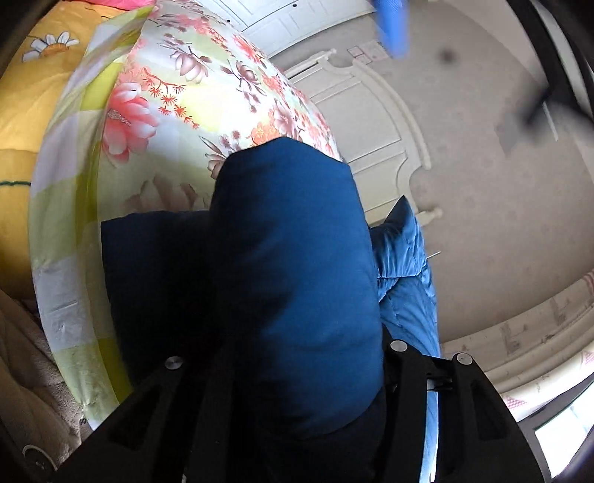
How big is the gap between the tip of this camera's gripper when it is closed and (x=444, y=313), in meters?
1.358

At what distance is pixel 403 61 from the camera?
1.181 m

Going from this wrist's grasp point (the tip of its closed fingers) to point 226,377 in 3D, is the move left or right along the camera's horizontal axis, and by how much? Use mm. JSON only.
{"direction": "left", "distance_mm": 24}

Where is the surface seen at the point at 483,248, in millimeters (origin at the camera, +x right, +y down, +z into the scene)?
(1083, 19, 1018)

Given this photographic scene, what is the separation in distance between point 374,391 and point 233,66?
1.079 feet

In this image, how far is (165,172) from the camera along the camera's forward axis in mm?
126

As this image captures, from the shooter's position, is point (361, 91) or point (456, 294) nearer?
point (456, 294)

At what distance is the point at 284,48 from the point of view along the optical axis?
1548mm

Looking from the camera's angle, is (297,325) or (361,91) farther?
(361,91)

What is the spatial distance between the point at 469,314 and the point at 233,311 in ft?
4.851

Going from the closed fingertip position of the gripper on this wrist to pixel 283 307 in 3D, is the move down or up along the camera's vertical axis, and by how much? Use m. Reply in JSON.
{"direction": "up", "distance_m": 0.020}

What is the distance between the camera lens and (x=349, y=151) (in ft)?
4.377

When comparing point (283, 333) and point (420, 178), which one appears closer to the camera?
point (283, 333)

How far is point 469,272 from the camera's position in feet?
3.459

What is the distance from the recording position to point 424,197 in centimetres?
117.8

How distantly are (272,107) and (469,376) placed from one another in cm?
33.0

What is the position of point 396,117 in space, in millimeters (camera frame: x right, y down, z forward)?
(619, -806, 1191)

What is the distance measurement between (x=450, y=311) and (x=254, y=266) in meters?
1.432

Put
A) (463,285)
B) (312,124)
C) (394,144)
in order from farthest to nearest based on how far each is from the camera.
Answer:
(394,144) → (463,285) → (312,124)

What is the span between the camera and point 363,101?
1.282m

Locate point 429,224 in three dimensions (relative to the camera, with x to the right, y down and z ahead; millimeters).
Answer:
(753, -117, 1165)

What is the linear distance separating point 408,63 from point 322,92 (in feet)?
2.454

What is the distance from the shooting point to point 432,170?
115.4 centimetres

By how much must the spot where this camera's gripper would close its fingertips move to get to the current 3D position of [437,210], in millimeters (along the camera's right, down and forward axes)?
(792, -238, 1000)

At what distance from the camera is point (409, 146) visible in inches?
46.04

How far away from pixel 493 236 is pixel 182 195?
1.494m

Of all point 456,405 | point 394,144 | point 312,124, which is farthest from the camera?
point 394,144
